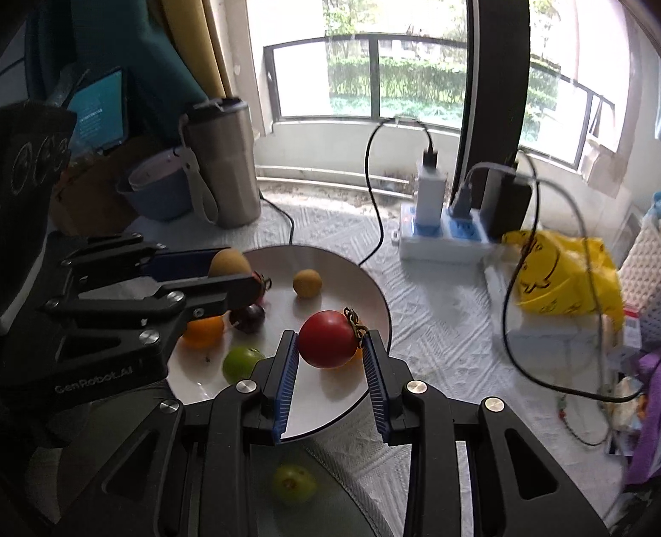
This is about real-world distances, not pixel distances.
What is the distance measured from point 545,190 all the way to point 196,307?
181.4 centimetres

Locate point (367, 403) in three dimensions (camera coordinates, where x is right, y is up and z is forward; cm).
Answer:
(2.6, -9.3, 16.3)

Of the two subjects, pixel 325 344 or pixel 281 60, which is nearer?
pixel 325 344

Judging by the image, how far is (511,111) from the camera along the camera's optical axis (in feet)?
0.689

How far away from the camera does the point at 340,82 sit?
4.735 feet

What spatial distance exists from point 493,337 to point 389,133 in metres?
1.609

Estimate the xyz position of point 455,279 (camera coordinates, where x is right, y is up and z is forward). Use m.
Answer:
(0.123, -0.011, 0.237)

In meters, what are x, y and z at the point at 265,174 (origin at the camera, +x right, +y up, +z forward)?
(-0.518, 0.754, 1.954)

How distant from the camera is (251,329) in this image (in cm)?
19.1

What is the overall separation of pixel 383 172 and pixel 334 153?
0.365 meters

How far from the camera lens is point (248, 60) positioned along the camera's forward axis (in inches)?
50.69

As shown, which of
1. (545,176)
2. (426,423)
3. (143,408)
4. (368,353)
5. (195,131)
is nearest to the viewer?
(426,423)

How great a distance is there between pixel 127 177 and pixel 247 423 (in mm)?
441

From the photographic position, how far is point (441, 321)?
0.205 metres

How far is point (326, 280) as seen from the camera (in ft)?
0.759

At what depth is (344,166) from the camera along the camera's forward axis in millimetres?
1753

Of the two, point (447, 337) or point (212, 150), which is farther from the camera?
point (212, 150)

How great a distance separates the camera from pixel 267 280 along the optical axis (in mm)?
224

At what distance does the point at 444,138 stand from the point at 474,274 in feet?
4.833

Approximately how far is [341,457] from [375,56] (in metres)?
1.831

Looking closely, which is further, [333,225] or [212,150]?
[333,225]

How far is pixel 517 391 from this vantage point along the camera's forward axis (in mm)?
147

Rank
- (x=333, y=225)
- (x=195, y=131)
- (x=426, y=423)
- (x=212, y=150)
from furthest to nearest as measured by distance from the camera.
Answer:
1. (x=333, y=225)
2. (x=212, y=150)
3. (x=195, y=131)
4. (x=426, y=423)
